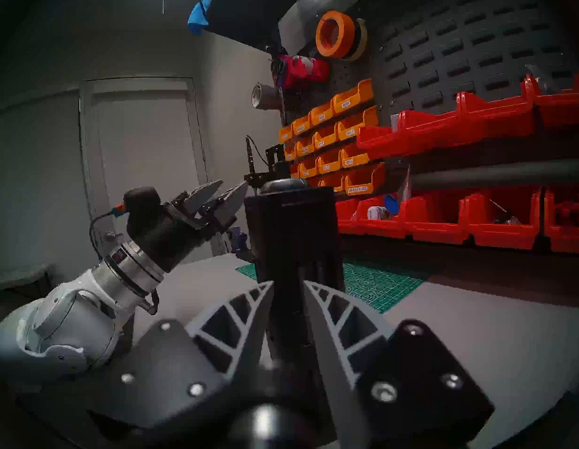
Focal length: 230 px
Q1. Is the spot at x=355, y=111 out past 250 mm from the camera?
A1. yes

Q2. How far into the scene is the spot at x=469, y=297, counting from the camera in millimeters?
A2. 320 mm

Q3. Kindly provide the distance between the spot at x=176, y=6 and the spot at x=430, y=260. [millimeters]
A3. 2750 mm

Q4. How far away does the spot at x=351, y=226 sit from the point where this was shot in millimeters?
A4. 503 mm

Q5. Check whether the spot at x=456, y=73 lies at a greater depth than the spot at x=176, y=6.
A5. no

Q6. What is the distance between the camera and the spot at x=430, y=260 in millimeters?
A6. 496 mm

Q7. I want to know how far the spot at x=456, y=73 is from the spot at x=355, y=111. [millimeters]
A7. 269 mm

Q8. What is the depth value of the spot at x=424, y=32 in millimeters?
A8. 420 mm

